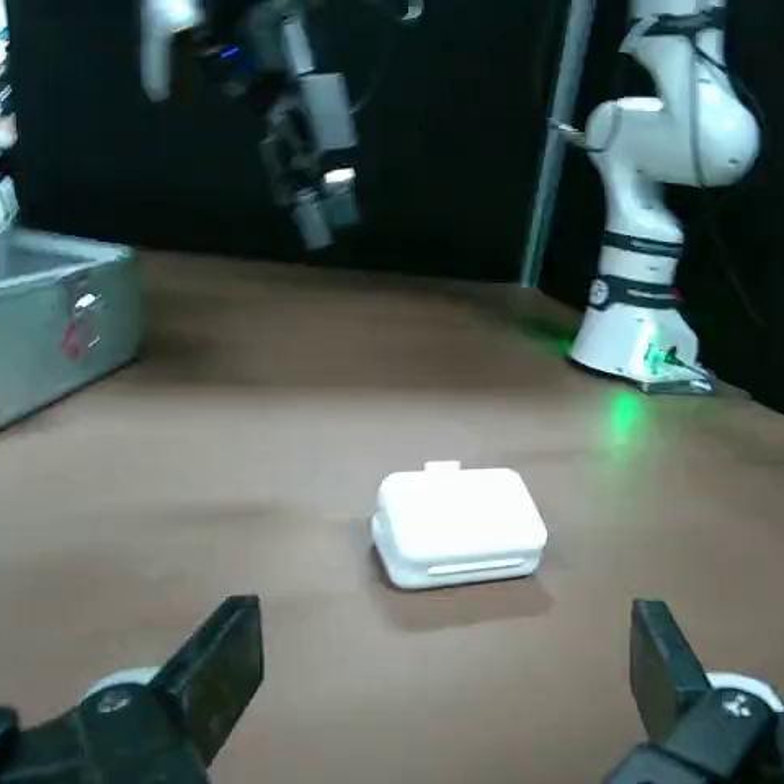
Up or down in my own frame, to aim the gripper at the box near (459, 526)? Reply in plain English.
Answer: To aim directly at the box near (459, 526), the end effector must shift, in its own frame, down.
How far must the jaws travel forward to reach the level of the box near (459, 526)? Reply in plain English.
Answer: The box near (459, 526) lies ahead of the gripper tips, along the gripper axis, by 25.2cm.
